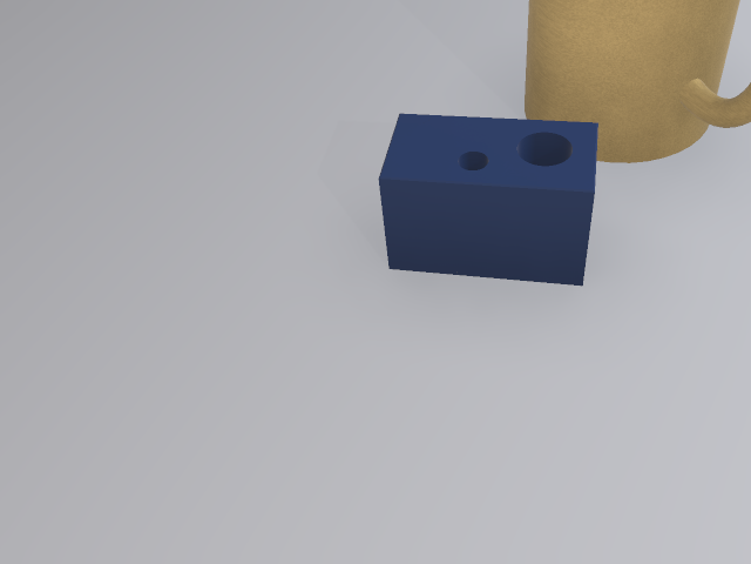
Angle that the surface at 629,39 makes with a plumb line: 0°
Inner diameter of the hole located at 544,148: 0.7 in
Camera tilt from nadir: 44°
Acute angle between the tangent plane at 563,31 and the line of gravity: 0°
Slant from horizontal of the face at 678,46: 90°
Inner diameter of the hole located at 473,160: 0.4 in
